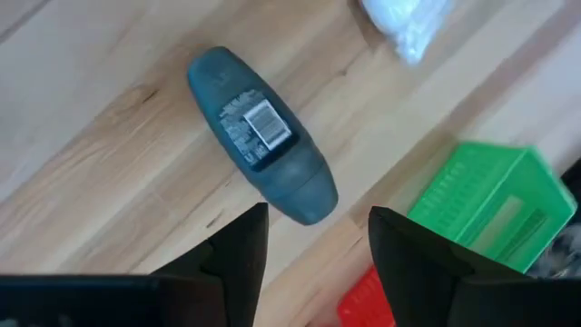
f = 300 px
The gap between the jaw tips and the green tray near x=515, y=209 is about 32.3 centimetres.
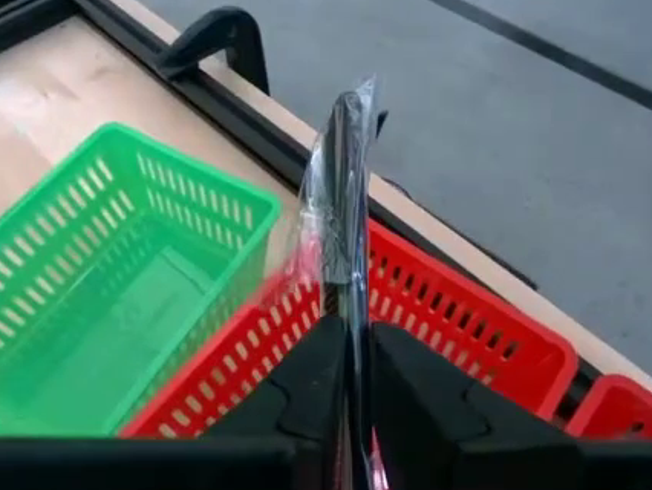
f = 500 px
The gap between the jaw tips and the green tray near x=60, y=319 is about 21.1 centimetres.
